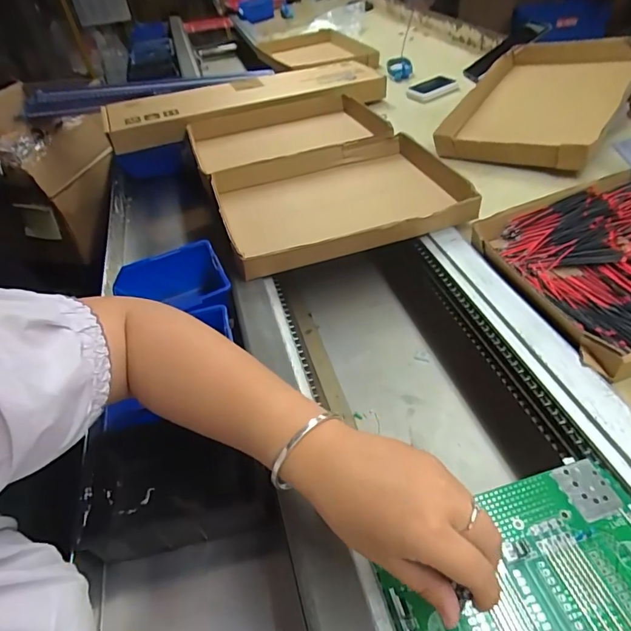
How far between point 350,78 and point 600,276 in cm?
71.5

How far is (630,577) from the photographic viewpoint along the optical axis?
10.91 inches

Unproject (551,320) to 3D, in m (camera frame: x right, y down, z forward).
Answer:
(0.225, 0.004, 0.421)

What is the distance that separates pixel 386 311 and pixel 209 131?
51.4 cm

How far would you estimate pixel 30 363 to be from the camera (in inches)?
9.45

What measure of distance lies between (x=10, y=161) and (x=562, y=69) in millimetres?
1074

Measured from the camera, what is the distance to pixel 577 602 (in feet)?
0.888

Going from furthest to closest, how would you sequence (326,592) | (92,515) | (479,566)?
(92,515)
(326,592)
(479,566)

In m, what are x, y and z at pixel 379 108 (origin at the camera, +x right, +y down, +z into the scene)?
(0.138, -0.448, 0.956)

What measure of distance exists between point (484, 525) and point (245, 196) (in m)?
0.569

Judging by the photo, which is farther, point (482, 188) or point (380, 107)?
point (380, 107)

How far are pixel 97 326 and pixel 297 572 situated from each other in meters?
0.209

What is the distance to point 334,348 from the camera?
59.5 cm

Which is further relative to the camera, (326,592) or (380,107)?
(380,107)

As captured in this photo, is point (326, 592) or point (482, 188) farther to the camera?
point (482, 188)

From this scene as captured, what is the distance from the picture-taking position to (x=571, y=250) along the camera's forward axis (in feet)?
1.594

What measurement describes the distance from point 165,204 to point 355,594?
82.1 centimetres

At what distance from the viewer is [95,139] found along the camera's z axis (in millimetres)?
1088

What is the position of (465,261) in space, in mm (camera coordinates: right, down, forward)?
(171, -62, 502)

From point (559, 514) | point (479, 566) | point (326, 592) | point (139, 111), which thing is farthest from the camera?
point (139, 111)

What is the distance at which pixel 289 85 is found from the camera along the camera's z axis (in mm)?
919

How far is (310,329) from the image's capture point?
620mm

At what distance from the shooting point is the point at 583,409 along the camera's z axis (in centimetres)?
35.3
